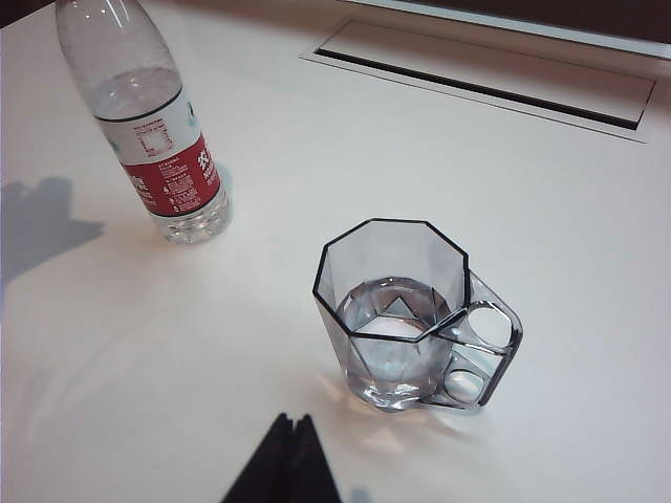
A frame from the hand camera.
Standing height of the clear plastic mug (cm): 10.1
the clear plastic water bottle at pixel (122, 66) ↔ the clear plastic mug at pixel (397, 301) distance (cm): 22.6
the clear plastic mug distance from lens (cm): 31.1
